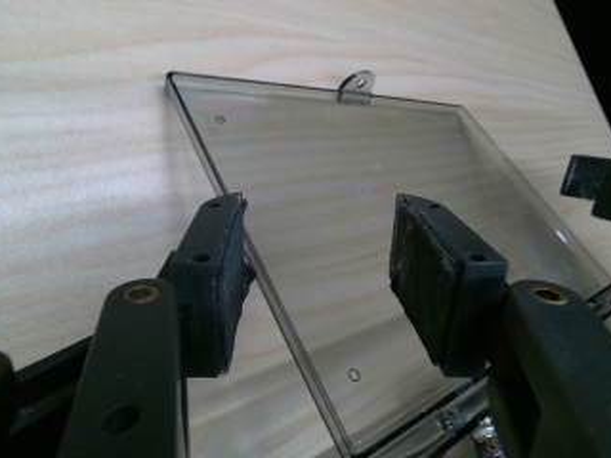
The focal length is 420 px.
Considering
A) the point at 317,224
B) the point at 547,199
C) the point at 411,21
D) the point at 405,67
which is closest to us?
the point at 317,224

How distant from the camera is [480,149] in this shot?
0.829 ft

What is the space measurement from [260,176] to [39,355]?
0.086m

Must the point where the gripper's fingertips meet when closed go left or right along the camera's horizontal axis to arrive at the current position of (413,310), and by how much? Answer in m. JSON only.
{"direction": "right", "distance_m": 0.018}

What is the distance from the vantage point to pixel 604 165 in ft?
0.729

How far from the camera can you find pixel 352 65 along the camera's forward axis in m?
0.202

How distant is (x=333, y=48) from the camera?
0.197m

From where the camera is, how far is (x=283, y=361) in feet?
0.430

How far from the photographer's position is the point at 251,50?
0.537 feet

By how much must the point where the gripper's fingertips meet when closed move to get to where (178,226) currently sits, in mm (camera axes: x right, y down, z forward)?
(-44, -3, 12)

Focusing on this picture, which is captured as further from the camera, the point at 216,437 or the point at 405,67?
the point at 405,67

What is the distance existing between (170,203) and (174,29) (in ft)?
0.217

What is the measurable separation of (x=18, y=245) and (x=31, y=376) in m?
0.049

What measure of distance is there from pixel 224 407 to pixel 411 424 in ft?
0.169

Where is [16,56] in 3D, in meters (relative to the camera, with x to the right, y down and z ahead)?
(-0.079, -0.047, 0.110)

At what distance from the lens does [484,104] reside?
0.278 meters

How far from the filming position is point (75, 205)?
0.354 ft

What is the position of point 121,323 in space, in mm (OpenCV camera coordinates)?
(-28, 14, 62)

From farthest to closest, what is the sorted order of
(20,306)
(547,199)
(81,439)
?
(547,199)
(20,306)
(81,439)

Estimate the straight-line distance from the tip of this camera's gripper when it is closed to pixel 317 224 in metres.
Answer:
0.046

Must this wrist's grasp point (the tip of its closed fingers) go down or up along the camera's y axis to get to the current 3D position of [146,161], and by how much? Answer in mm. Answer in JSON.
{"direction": "up", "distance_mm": 22}

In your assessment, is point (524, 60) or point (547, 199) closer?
point (547, 199)

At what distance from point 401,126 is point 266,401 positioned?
148mm

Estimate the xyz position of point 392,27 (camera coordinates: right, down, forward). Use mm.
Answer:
(49, -114, 236)

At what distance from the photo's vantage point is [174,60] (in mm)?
140

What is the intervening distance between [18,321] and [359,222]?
0.121m

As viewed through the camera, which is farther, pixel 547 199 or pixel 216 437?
pixel 547 199
